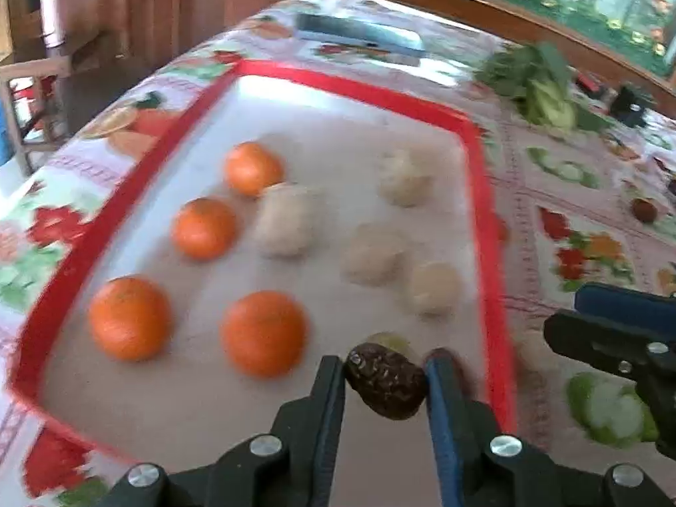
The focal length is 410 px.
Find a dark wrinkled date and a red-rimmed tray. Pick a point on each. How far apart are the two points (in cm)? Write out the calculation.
Dark wrinkled date: at (387, 390), depth ≈ 11.1 cm
Red-rimmed tray: at (482, 176), depth ≈ 26.3 cm
Gap across the image ≈ 11.3 cm
Depth gap = 26.3 - 11.1 = 15.2 cm
Distance = √(gap across the image² + depth gap²) = √(11.3² + 15.2²) = 18.9 cm
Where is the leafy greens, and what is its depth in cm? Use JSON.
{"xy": [535, 89], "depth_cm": 41.5}
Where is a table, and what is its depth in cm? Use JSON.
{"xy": [588, 216], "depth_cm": 32.2}
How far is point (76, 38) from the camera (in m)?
0.92
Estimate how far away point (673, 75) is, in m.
1.16
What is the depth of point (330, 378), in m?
0.10
